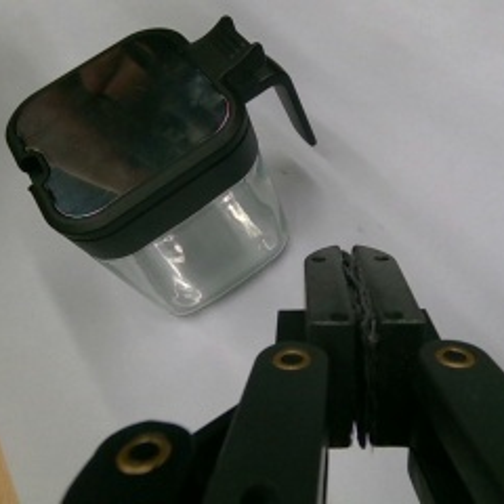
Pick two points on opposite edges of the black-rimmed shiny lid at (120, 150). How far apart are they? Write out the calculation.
True size ≈ 9.1 cm
Edges: (37, 201), (270, 59)
Size in the image = √((270 - 37)² + (201 - 59)²) = 273 px
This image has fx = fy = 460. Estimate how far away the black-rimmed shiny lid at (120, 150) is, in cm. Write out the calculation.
Distance from the camera = focal length · true size / size in the image = 460 · 9.1 / 273 = 15.3 cm
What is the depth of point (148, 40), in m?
0.166
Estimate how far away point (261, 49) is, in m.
0.158
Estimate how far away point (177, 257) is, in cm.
17.3
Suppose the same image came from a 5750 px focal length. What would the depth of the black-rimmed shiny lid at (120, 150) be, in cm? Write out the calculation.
Distance from the camera = focal length · true size / size in the image = 5750 · 9.1 / 273 = 191.7 cm
